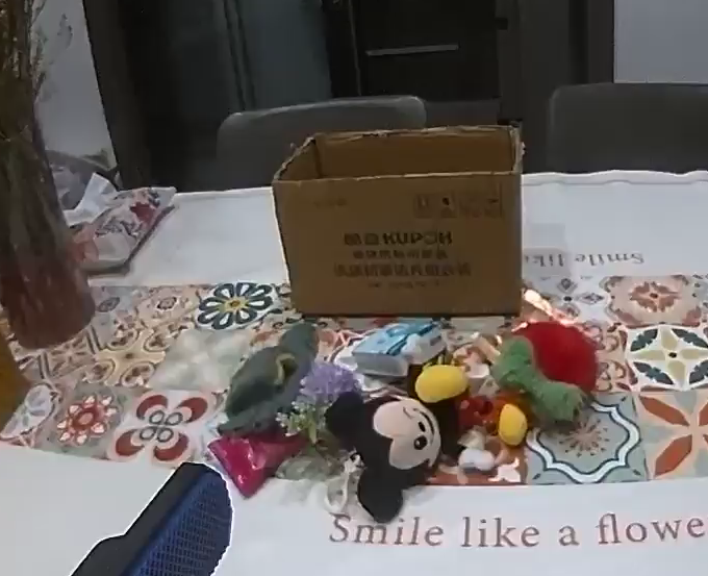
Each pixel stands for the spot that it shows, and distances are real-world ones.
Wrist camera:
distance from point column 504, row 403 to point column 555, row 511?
about 10 cm
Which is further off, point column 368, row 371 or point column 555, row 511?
point column 368, row 371
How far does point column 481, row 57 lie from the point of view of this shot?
about 344 cm
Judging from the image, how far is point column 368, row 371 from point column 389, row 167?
about 26 cm
